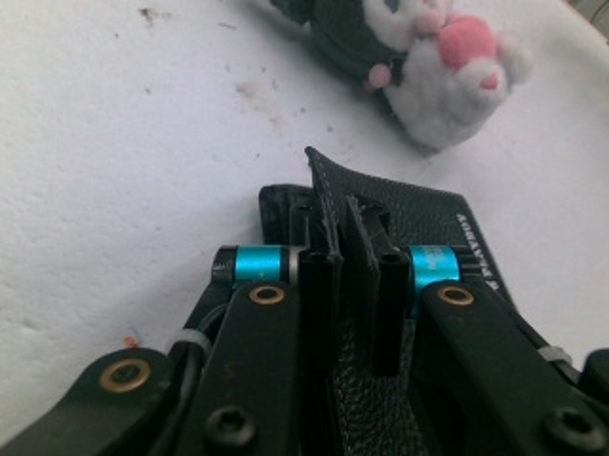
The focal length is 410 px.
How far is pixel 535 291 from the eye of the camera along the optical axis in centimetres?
18.6

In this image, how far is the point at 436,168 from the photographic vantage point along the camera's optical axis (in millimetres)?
201

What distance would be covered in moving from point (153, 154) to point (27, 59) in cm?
5.1

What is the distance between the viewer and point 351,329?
3.71 inches

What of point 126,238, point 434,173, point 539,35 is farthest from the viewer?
point 539,35

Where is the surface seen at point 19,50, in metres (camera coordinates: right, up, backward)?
(-0.094, 0.059, -0.134)

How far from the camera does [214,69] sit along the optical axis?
16.9 cm

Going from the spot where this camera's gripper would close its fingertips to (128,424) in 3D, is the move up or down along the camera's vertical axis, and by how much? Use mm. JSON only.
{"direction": "down", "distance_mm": 16}

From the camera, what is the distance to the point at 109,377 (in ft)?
0.186

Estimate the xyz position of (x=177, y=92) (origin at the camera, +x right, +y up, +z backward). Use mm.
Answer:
(-47, 51, -154)

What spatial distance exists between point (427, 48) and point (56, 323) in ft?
0.539

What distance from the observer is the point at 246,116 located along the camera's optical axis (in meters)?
0.163

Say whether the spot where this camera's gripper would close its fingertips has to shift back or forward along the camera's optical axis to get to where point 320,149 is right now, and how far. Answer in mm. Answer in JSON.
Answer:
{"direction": "forward", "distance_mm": 58}

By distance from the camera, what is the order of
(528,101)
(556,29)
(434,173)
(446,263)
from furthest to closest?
(556,29)
(528,101)
(434,173)
(446,263)

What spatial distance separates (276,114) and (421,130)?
0.212 feet

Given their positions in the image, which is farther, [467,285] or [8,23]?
[8,23]

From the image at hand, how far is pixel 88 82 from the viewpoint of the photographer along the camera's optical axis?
139mm

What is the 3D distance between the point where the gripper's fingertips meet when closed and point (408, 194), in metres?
0.047

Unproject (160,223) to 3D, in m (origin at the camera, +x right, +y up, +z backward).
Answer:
(-0.044, 0.001, -0.125)

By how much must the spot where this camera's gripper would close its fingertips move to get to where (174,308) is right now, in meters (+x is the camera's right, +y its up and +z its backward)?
(-0.044, -0.015, -0.001)

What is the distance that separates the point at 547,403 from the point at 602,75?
0.455 m

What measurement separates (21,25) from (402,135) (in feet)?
0.522

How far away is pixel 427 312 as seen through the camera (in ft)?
0.234

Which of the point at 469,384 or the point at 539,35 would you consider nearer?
the point at 469,384

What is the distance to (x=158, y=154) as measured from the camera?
0.449ft

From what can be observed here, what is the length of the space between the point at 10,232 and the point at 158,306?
42 millimetres

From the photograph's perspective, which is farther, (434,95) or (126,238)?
(434,95)
